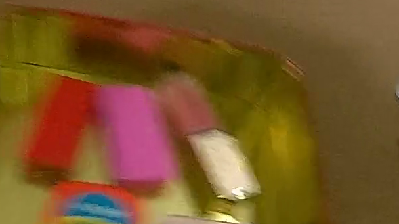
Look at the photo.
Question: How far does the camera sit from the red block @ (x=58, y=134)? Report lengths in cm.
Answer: 22.8 centimeters.

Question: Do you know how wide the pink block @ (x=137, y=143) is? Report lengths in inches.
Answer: 1.4 inches.

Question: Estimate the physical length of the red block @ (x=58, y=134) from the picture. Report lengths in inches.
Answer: 2.6 inches.

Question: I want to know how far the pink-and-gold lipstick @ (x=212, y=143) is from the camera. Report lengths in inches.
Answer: 9.0 inches.

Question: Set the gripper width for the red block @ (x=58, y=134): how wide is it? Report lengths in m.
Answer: 0.030 meters.

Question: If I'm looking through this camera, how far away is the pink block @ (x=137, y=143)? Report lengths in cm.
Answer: 22.9 centimeters.

